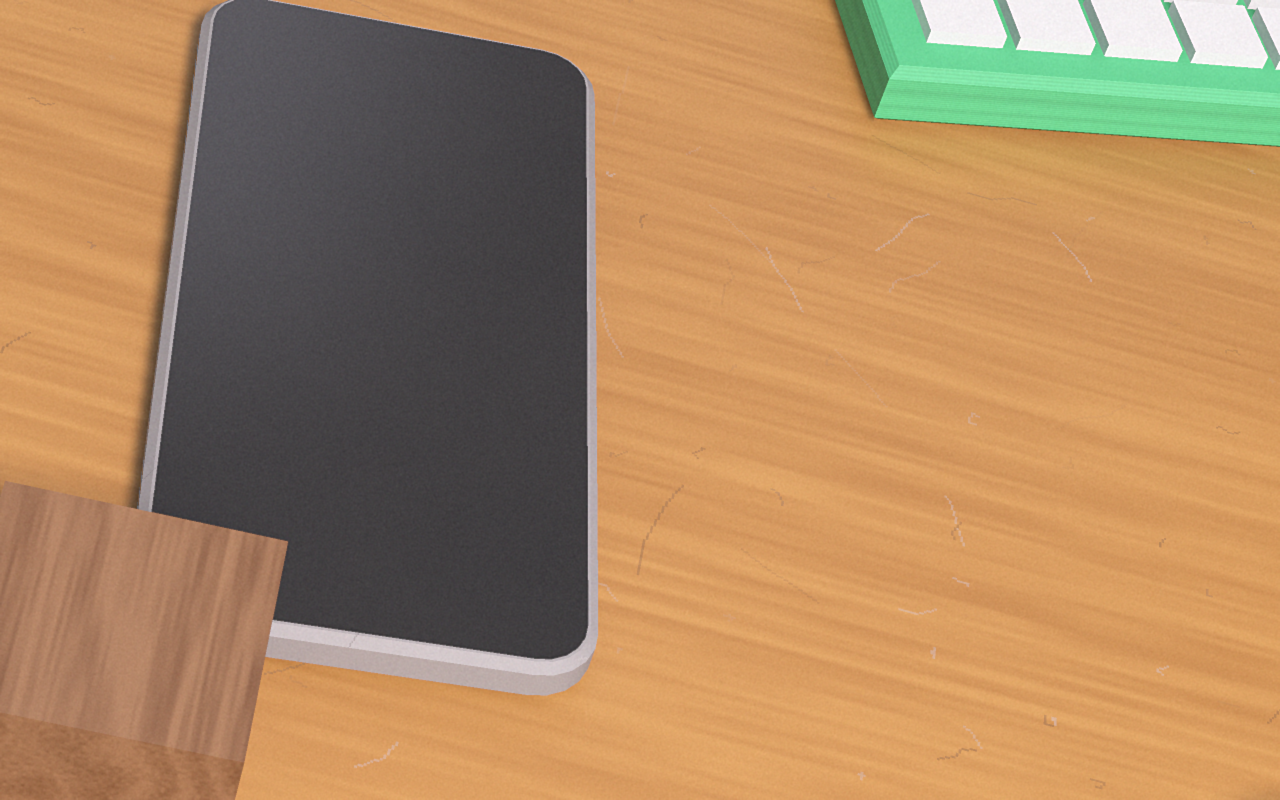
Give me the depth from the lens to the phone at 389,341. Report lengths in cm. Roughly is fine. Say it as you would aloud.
Fifty-four centimetres
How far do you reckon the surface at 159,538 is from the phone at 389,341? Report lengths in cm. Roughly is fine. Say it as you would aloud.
Nine centimetres
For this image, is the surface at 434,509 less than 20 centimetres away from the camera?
No
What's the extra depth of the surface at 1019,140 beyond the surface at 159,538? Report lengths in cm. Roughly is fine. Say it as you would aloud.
Eighteen centimetres
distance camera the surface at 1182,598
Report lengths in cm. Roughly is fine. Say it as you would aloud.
Fifty-six centimetres
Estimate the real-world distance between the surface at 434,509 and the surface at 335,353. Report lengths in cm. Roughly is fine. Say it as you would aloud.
Four centimetres
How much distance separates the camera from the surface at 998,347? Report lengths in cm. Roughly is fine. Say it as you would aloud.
Fifty-nine centimetres
